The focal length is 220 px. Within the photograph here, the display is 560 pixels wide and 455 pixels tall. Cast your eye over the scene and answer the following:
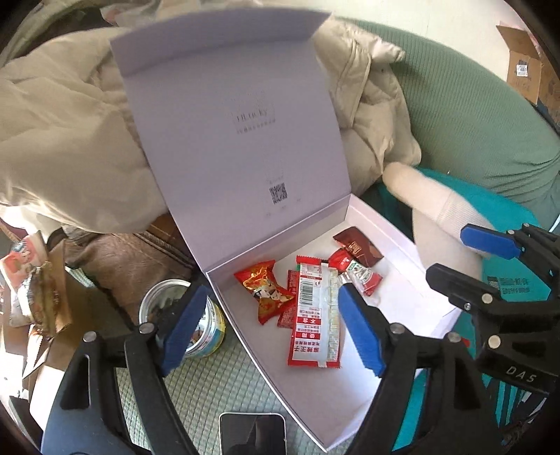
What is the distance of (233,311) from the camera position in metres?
0.242

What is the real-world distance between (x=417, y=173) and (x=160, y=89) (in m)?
0.303

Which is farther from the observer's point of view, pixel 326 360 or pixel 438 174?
pixel 438 174

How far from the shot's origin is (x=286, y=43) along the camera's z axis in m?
0.184

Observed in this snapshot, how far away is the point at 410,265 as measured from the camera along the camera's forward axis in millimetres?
234

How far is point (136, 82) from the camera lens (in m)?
0.136

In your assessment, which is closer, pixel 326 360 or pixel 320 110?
pixel 326 360

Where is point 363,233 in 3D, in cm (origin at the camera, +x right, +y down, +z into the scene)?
(13.2, 1.2, 29.6)

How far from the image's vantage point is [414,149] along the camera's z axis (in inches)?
13.96

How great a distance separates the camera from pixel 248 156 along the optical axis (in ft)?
0.678

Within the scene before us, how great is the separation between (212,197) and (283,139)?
0.096 meters

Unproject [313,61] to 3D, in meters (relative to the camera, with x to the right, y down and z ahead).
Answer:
(0.049, -0.201, 0.205)

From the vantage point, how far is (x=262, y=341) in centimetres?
21.7

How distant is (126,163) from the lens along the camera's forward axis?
15.1cm

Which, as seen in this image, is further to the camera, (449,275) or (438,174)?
(438,174)

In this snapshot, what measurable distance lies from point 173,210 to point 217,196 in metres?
0.045

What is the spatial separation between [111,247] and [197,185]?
150mm

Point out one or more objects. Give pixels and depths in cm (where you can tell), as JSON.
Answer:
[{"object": "long red-and-white packet", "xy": [315, 315], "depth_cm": 21.9}, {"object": "small red sachet", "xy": [364, 277], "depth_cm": 24.6}, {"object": "phone", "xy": [252, 434]}, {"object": "white box", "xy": [403, 305], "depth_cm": 22.6}, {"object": "glass jar", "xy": [215, 330]}, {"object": "dark brown packet", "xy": [357, 247], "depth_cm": 27.9}]
